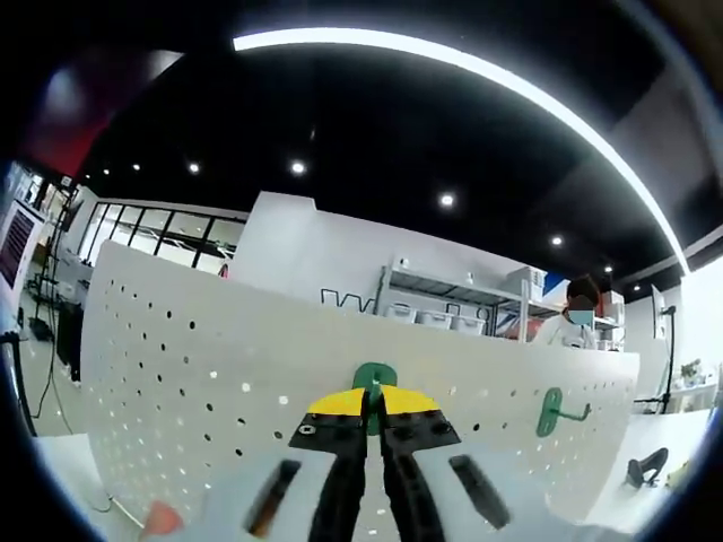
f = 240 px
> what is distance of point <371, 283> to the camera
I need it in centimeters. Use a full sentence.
Seen from the camera, point <371, 283> lies at a depth of 263.5 cm.
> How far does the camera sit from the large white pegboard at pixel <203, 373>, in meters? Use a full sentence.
In camera coordinates, the large white pegboard at pixel <203, 373> has a depth of 0.123 m.
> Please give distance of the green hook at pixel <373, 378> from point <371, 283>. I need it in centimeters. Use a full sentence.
From the green hook at pixel <373, 378> to point <371, 283> it is 251.5 cm.
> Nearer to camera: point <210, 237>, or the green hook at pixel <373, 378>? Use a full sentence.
Of point <210, 237> and the green hook at pixel <373, 378>, the shallower in depth is the green hook at pixel <373, 378>.
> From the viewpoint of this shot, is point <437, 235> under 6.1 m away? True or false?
true
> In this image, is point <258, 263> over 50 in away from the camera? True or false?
true
